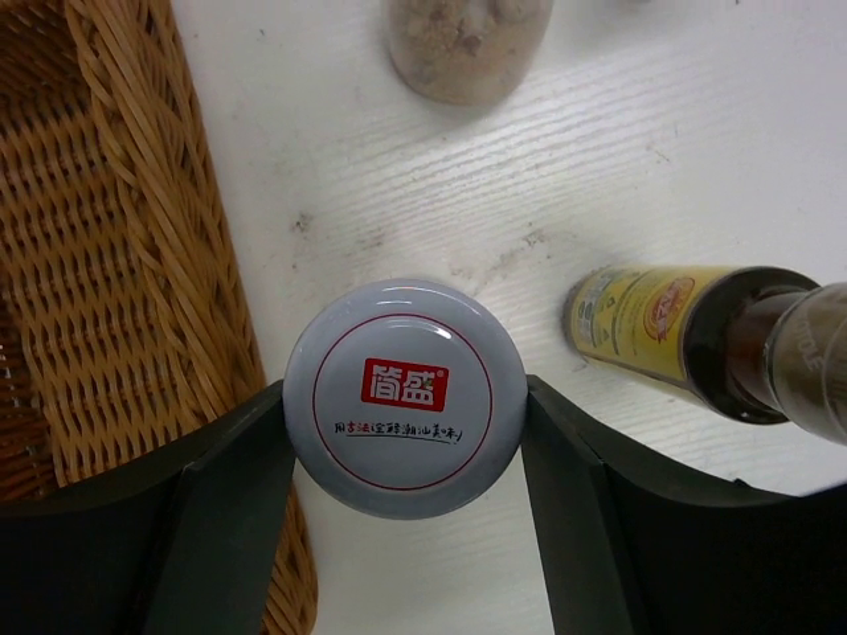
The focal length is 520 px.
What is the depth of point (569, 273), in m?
0.220
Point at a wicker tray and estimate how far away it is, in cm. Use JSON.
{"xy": [127, 343], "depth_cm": 21.6}
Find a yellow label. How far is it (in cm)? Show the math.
Pixel: (630, 311)
Endpoints: (627, 370), (657, 267)
Size in the image = √((657 − 627)² + (370 − 267)²) = 107 px
Actual size ≈ 3.3 cm
Distance from the camera = focal length × actual size ÷ size in the image = 520 × 3.3 ÷ 107 = 16.0 cm
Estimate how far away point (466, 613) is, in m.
0.231
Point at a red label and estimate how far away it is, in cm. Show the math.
Pixel: (401, 384)
Endpoints: (362, 379), (446, 390)
Size in the image = √((446 − 362)² + (390 − 379)²) = 85 px
Actual size ≈ 2.0 cm
Distance from the camera = focal length × actual size ÷ size in the image = 520 × 2.0 ÷ 85 = 12.2 cm
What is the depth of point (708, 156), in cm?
21.6
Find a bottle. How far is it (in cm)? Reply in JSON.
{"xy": [748, 343], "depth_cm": 10.2}
